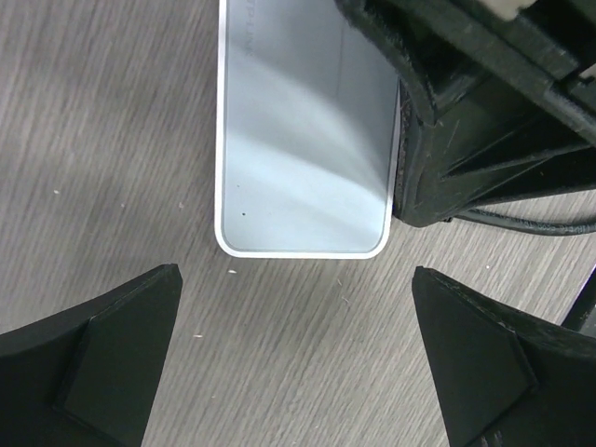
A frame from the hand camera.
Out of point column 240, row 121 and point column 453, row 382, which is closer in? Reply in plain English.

Point column 453, row 382, I think.

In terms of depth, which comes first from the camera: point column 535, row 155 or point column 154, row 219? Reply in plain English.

Point column 535, row 155 is closer to the camera.

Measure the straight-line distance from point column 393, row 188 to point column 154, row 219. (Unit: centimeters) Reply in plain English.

Just about 10.0 centimeters.

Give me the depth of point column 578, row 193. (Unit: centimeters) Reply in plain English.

About 19.6 centimeters from the camera.

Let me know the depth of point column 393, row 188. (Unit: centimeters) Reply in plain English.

About 15.9 centimeters.

